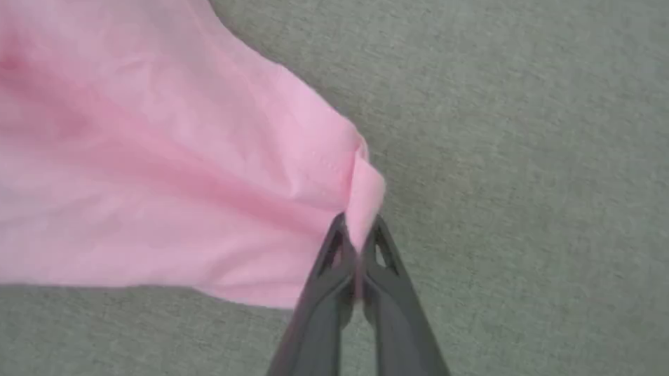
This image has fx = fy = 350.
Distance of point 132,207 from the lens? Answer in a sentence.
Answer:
Along the camera's viewing axis, point 132,207 is 5.0 inches out.
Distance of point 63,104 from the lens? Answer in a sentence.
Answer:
Along the camera's viewing axis, point 63,104 is 5.4 inches out.
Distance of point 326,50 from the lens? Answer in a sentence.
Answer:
Along the camera's viewing axis, point 326,50 is 6.0 inches out.
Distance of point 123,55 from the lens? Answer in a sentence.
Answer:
Along the camera's viewing axis, point 123,55 is 5.2 inches out.
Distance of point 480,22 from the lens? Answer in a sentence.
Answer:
Along the camera's viewing axis, point 480,22 is 6.3 inches out.
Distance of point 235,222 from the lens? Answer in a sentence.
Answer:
Along the camera's viewing axis, point 235,222 is 5.1 inches out.
